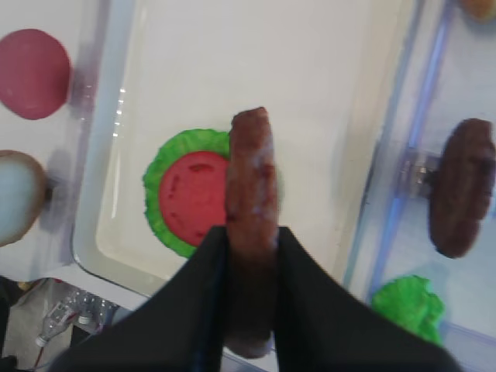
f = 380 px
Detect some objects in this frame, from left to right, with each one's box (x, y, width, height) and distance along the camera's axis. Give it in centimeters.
dark red round slice: [0, 29, 71, 90], 33.4 cm
brown bun: [0, 150, 46, 96], 38.4 cm
white plastic tray: [0, 0, 109, 281], 39.3 cm
clear plastic container: [35, 301, 43, 46], 43.5 cm
white plastic tray: [74, 0, 341, 294], 31.7 cm
clear plastic container: [74, 288, 21, 37], 41.5 cm
clear plastic container: [93, 298, 24, 31], 40.8 cm
green lettuce leaf: [143, 129, 86, 129], 33.3 cm
dark red round slice: [159, 151, 69, 95], 32.6 cm
clear plastic container: [344, 0, 152, 371], 29.3 cm
green lettuce leaf: [370, 276, 74, 70], 28.2 cm
brown bun: [429, 119, 67, 139], 21.4 cm

